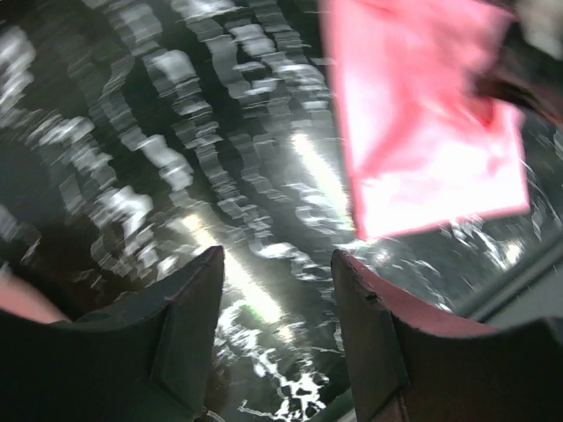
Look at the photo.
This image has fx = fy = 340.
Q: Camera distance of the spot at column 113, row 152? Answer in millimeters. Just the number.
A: 296
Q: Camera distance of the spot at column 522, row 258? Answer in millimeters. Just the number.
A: 379
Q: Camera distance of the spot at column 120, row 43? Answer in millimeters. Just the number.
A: 283
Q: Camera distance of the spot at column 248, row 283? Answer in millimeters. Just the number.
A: 333
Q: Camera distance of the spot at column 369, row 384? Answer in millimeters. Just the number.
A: 91
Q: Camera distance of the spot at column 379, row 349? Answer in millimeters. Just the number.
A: 83
